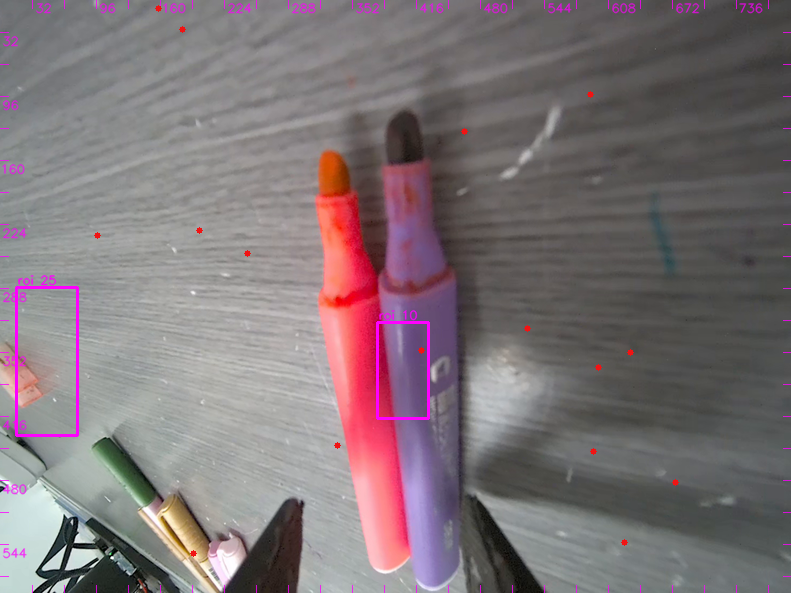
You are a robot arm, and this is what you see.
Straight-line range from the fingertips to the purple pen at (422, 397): 4 cm.
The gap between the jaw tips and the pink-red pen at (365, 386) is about 4 cm.
